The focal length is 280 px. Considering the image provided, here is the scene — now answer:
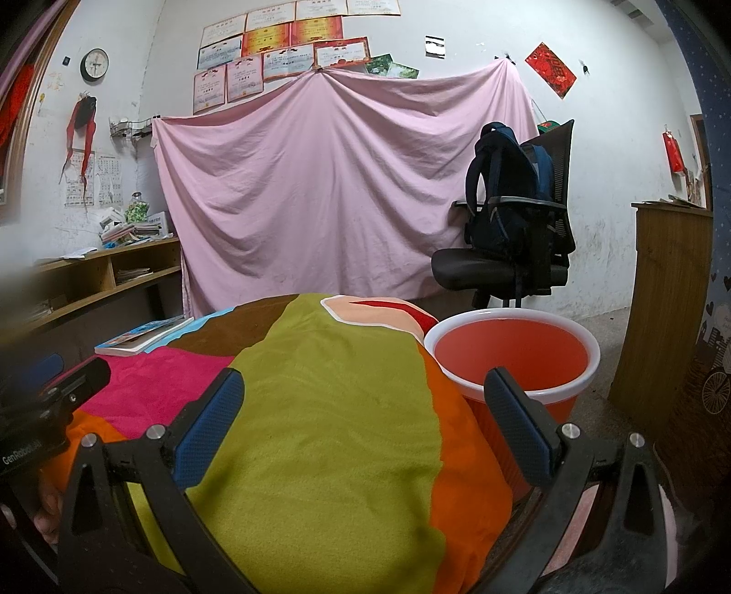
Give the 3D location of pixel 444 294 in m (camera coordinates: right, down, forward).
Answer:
(0.393, 0.016, 1.276)

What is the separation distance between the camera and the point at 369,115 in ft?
3.49

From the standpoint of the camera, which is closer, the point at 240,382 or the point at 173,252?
the point at 240,382

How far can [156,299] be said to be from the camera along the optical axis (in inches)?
48.90

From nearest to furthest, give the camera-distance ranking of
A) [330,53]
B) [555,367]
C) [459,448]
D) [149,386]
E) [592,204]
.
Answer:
1. [459,448]
2. [149,386]
3. [555,367]
4. [330,53]
5. [592,204]

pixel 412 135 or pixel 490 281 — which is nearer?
pixel 490 281

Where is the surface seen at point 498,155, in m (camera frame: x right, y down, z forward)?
(0.402, -0.397, 0.680)

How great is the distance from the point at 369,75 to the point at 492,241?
94.9 cm

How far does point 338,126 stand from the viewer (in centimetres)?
108.3

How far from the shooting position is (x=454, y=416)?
8.43 inches

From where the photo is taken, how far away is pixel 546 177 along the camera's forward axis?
0.66 m

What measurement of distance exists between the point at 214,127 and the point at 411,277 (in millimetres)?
1169

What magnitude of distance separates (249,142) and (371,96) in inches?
23.01

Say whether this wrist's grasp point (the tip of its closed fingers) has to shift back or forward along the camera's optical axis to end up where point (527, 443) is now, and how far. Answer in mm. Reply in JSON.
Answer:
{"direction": "back", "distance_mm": 61}

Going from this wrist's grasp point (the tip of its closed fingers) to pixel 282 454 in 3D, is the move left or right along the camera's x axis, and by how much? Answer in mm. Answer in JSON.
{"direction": "left", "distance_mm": 49}

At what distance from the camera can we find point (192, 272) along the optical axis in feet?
3.61

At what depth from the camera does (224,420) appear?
0.290 feet

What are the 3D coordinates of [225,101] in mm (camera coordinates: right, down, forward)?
(-667, -935, 1031)

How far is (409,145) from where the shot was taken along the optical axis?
109.8cm

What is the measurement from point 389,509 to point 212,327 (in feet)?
1.27

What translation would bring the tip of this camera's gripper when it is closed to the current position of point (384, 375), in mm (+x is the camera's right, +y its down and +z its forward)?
(22, 45, 132)

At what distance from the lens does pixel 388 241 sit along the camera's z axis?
1195 millimetres

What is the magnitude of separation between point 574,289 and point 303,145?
163.6 centimetres

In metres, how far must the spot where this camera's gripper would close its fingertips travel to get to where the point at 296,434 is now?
0.08

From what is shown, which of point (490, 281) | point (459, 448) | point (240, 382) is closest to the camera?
point (240, 382)

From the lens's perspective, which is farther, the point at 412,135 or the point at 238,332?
the point at 412,135

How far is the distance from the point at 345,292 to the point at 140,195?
111.9cm
